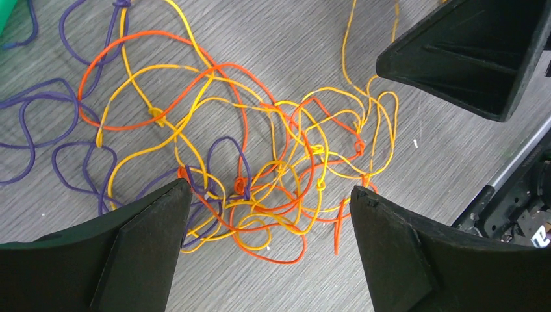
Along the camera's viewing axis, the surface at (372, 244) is 0.114 m out.
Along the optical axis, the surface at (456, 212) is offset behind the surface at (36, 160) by 0.114 m.
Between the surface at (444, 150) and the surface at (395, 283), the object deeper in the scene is the surface at (444, 150).
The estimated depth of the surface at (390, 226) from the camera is 0.097 m.
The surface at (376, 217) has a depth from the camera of 0.110 m.
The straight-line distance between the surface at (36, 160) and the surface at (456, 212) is 0.345 m.
